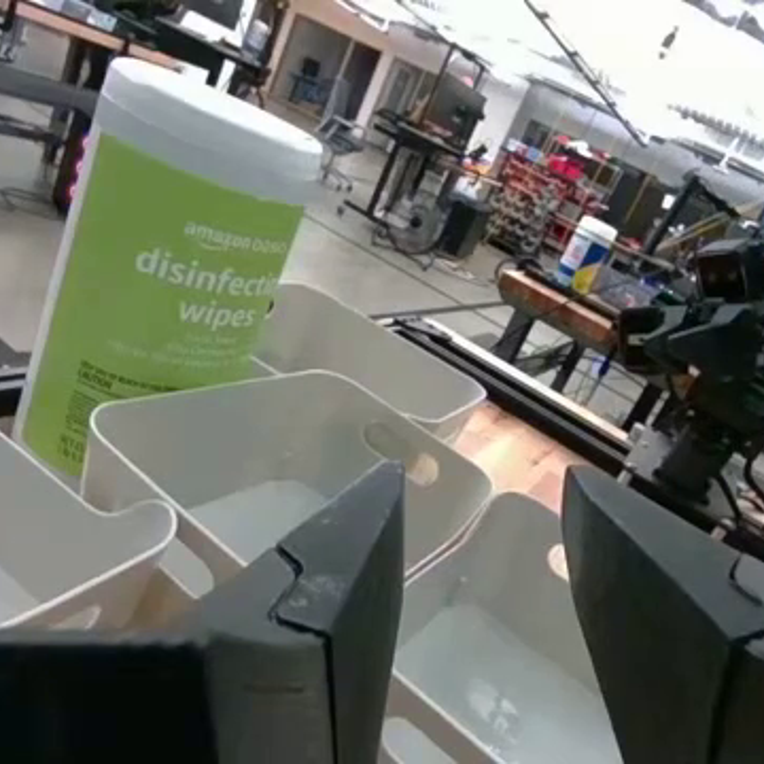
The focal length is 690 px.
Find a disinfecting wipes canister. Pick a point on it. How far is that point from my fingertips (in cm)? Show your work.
Where the fingertips would meet: pixel (490, 508), depth ~ 11.0 cm
Disinfecting wipes canister: pixel (194, 189), depth ~ 29.9 cm
Ahead = object depth - fingertip depth = 29.9 - 11.0 = 18.9 cm
Right of the fingertips ~ -11.2 cm
Down from the fingertips ~ -10.5 cm
Distance = sqrt(ahead**2 + right**2 + down**2) = sqrt(18.9**2 + (-11.2)**2 + (-10.5)**2) = 24.3 cm
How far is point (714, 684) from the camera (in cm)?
6.3
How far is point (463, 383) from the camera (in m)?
0.56
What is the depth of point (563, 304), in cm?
185.5
